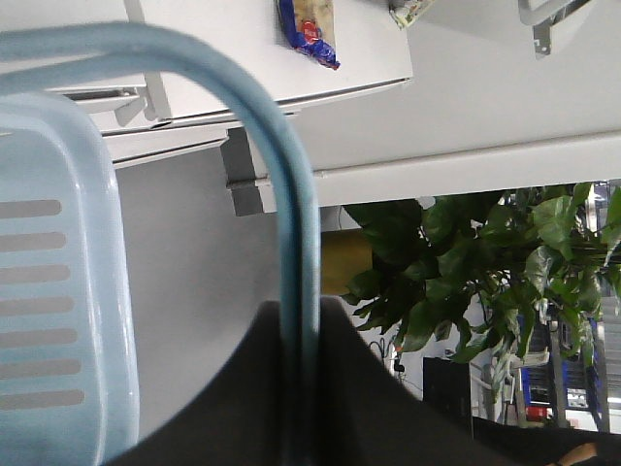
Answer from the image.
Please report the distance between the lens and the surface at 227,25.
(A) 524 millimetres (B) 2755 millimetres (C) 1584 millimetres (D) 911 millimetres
A
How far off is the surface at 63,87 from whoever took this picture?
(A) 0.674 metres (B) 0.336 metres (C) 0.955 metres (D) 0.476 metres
B
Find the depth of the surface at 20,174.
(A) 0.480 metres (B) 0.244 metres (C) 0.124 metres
B
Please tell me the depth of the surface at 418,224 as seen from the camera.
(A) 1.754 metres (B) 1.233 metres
A
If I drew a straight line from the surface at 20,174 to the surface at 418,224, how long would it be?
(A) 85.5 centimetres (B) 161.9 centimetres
B
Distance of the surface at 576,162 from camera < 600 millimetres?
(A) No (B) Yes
A
